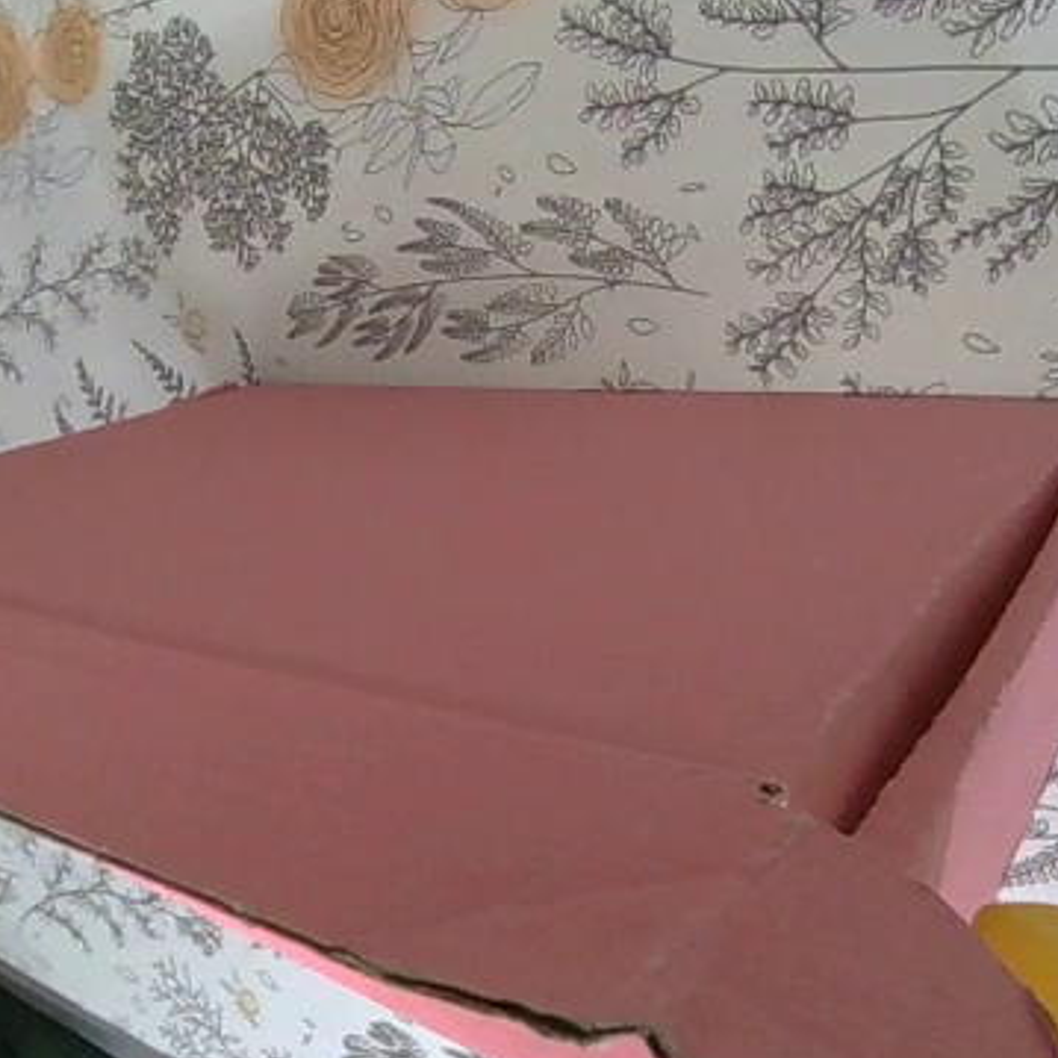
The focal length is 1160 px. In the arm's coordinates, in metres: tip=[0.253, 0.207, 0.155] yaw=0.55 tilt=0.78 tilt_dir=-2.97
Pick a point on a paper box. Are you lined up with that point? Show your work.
Paper box: pixel (596, 720)
Spot straight below the gripper: (942, 613)
Gap right in the picture ≈ 0.008 m (measured in the arm's xy plane; from this camera angle, the point appears left of the landing spot)
Gap up in the picture ≈ 0.017 m (measured in the arm's xy plane; from this camera angle, the point appears below the landing spot)
Picture right, in the arm's axes = (cos(yaw), sin(yaw)) = (cos(0.55), sin(0.55)) = (0.853, 0.523)
Picture up, in the arm's axes = (-sin(yaw), cos(yaw)) = (-0.523, 0.853)
Move = gap right × picture right + gap up × picture up = 0.008 × (0.853, 0.523) + 0.017 × (-0.523, 0.853) = (-0.002, 0.019) m
Goal = tip + move = (0.253, 0.207) + (-0.002, 0.019) = (0.251, 0.226) m
Length of the move = √((-0.002)² + 0.019²) = 0.019 m
Lined up (within 0.02 m)? 0.019 < 0.02, so yes
